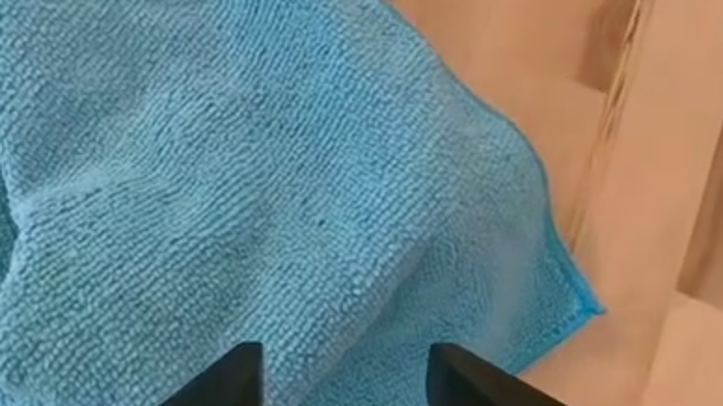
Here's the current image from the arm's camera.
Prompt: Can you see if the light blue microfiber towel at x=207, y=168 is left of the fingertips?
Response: yes

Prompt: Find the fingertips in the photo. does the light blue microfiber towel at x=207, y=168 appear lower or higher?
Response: higher

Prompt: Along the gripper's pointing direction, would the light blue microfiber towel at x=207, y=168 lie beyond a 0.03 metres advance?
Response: yes

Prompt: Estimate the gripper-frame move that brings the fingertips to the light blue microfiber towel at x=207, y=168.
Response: left 0.035 metres / up 0.025 metres / forward 0.065 metres

